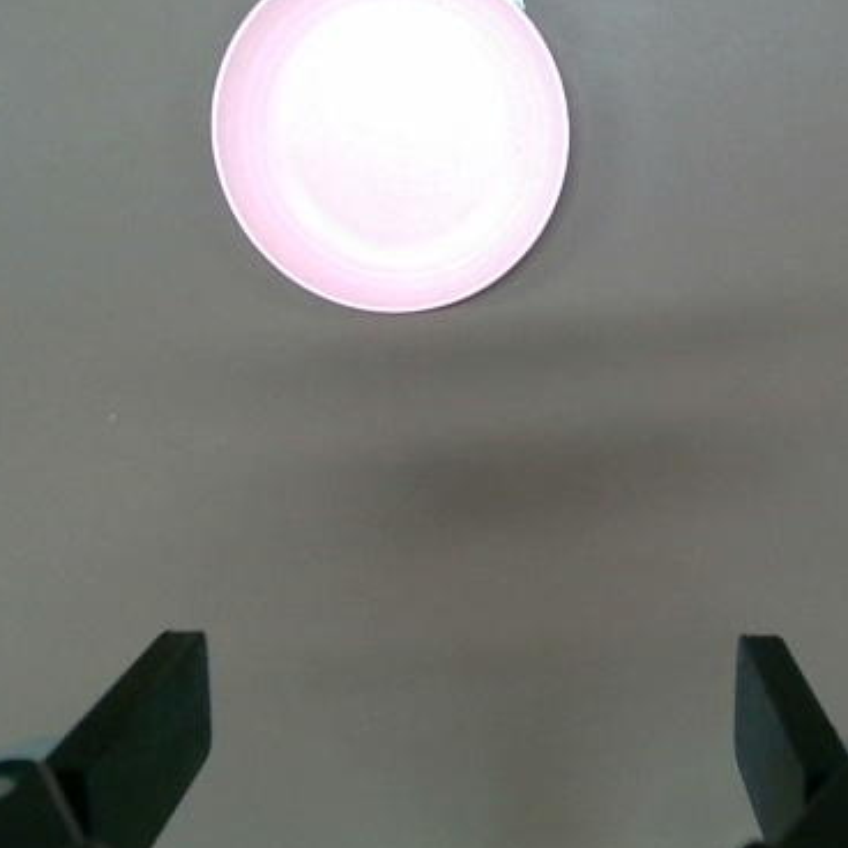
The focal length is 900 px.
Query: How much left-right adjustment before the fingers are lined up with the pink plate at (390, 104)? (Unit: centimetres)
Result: left by 7.1 centimetres
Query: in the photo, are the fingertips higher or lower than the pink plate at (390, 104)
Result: lower
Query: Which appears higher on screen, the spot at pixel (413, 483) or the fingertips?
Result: the spot at pixel (413, 483)
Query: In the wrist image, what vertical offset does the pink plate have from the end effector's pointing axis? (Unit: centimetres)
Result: up by 15.2 centimetres
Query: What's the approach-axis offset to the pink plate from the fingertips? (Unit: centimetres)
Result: 35.6 centimetres
